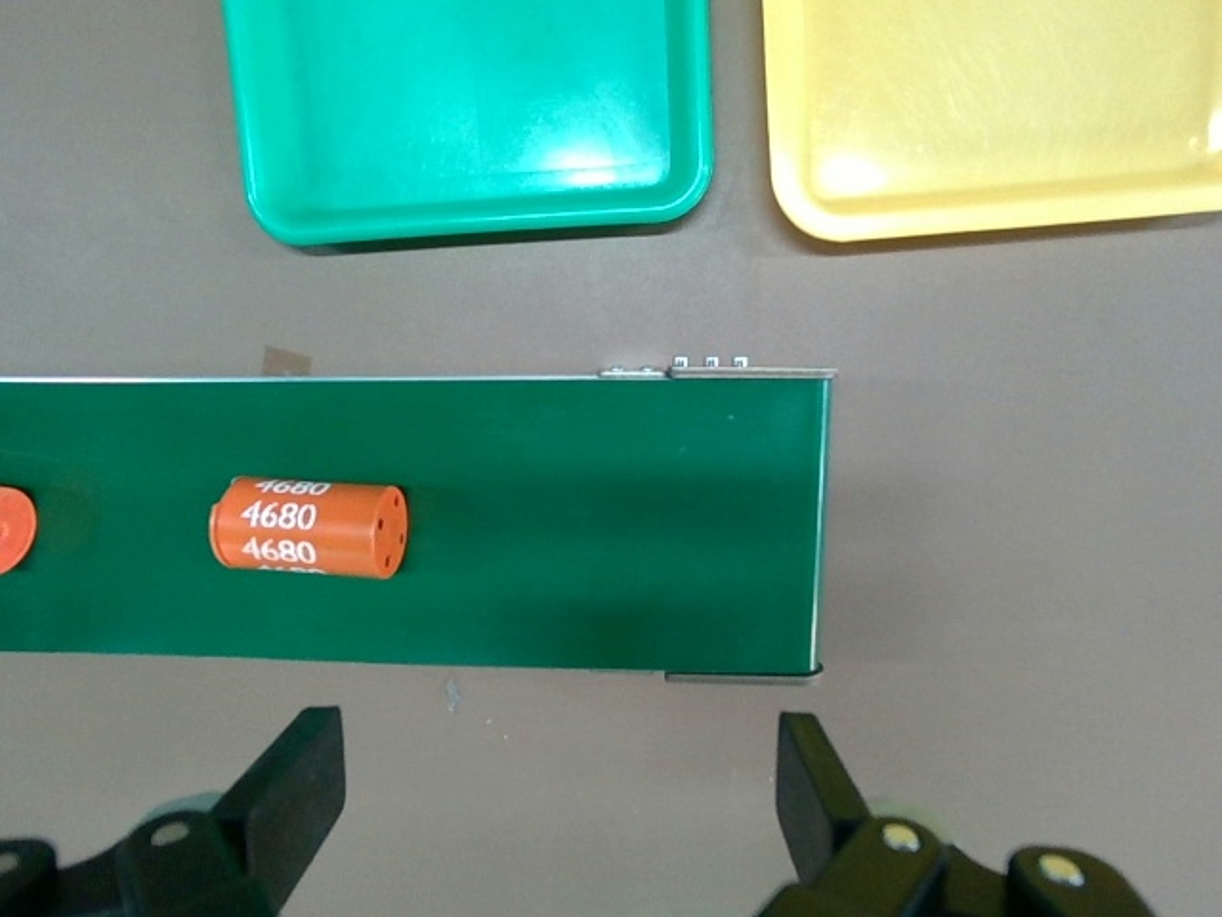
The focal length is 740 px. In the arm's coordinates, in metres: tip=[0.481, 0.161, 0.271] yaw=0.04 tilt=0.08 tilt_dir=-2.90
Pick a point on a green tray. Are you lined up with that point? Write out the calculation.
Green tray: at (604, 524)
Where the gripper would land: (623, 526)
Error right in the image ~ -0.010 m
Error up in the image ~ 0.000 m
Image right, in the arm's axes = (cos(yaw), sin(yaw)) = (cos(0.04), sin(0.04)) = (0.999, 0.040)
Image up, in the arm's axes = (-sin(yaw), cos(yaw)) = (-0.040, 0.999)
Move = error right * image right + error up * image up = -0.010 * (0.999, 0.040) + 0.000 * (-0.040, 0.999) = (-0.010, 0.000) m
New position = tip + move = (0.481, 0.161) + (-0.010, 0.000) = (0.471, 0.161) m
Length of the move = sqrt((-0.010)**2 + 0.000**2) = 0.010 m
Lined up (within 0.02 m)? 0.010 < 0.02, so yes
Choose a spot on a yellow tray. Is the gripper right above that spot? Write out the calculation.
Yellow tray: at (927, 115)
Where the gripper would land: (623, 526)
Error right in the image ~ 0.160 m
Error up in the image ~ 0.210 m
Image right, in the arm's axes = (cos(yaw), sin(yaw)) = (cos(0.04), sin(0.04)) = (0.999, 0.040)
Image up, in the arm's axes = (-sin(yaw), cos(yaw)) = (-0.040, 0.999)
Move = error right * image right + error up * image up = 0.160 * (0.999, 0.040) + 0.210 * (-0.040, 0.999) = (0.151, 0.216) m
New position = tip + move = (0.481, 0.161) + (0.151, 0.216) = (0.632, 0.377) m
Length of the move = sqrt(0.151**2 + 0.216**2) = 0.264 m
Lined up (within 0.02 m)? 0.264 >= 0.02, so no
